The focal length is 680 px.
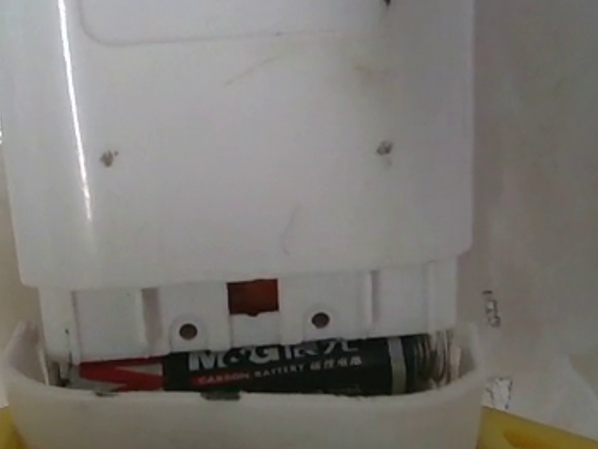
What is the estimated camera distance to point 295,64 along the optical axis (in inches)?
2.79

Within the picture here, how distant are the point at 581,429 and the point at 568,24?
6.9 centimetres

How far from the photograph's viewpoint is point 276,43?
0.07 meters

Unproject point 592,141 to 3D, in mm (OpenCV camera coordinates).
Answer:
(42, -12, 101)

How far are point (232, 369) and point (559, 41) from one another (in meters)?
0.06

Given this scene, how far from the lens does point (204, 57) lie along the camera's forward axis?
70 mm

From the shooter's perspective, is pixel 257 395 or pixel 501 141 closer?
pixel 257 395

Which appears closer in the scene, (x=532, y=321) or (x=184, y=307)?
(x=184, y=307)

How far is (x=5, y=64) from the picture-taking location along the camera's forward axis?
70mm

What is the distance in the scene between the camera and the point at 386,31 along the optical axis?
72 mm

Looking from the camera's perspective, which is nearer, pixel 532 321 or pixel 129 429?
pixel 129 429

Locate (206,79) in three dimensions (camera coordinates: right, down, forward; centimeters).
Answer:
(-1.0, -1.5, 7.0)

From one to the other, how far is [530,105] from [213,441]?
6.3 centimetres

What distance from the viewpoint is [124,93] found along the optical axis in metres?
0.07

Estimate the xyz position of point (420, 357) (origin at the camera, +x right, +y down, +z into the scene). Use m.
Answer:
(0.014, 0.016, 0.083)

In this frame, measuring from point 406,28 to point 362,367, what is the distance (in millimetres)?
39

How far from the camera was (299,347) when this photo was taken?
0.08 metres

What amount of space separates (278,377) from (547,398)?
0.191 ft

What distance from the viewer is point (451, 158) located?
7.6 cm

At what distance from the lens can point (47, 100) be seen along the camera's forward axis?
0.07 m
